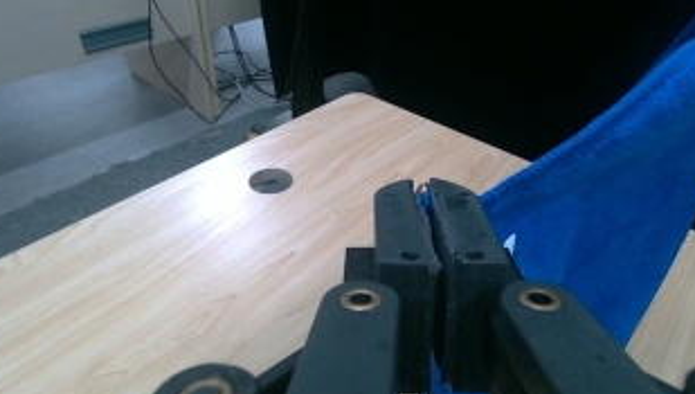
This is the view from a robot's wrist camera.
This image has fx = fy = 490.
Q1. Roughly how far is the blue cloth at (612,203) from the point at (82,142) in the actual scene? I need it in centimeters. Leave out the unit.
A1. 176.6

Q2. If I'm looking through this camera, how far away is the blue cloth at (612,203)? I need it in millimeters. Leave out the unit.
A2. 177

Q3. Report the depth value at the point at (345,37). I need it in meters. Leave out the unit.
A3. 1.729

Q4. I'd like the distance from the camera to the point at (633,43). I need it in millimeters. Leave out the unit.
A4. 1011

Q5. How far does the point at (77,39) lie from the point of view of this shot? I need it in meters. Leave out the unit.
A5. 1.387

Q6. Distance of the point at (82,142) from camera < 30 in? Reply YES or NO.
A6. NO.

